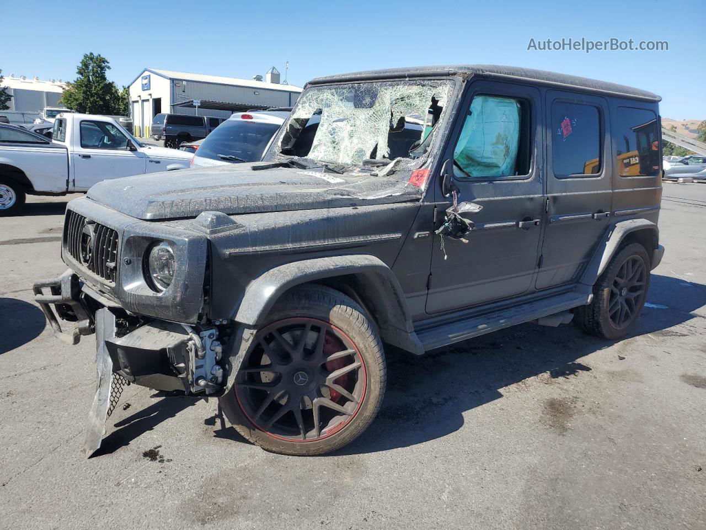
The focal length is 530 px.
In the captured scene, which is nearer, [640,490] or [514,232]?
[640,490]

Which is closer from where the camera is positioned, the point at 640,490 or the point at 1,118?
the point at 640,490

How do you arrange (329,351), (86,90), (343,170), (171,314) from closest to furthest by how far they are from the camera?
1. (171,314)
2. (329,351)
3. (343,170)
4. (86,90)

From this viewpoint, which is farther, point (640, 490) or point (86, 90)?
point (86, 90)

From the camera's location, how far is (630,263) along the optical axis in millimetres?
4984

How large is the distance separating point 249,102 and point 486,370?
149 feet

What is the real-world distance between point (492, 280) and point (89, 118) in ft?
29.3

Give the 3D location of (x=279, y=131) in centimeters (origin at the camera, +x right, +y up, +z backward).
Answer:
(-63, 116, -464)

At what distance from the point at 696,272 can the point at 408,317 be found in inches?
269

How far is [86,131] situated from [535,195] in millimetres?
8953

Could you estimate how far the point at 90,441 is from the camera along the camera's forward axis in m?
2.86

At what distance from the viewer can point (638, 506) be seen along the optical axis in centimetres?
275

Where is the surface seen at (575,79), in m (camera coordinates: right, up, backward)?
(1.78, 1.48, -4.27)

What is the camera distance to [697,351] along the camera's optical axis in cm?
491

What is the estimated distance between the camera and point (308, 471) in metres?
2.88

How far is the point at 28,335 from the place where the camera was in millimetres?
4434

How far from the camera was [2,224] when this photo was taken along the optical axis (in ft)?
28.9

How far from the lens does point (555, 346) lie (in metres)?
4.94

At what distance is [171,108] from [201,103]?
102 inches

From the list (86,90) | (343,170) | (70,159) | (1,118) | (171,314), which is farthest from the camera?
(86,90)

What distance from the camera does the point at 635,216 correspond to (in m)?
4.92

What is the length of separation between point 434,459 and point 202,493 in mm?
1283

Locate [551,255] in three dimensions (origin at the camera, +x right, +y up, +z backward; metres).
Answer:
(1.57, 0.08, -4.21)
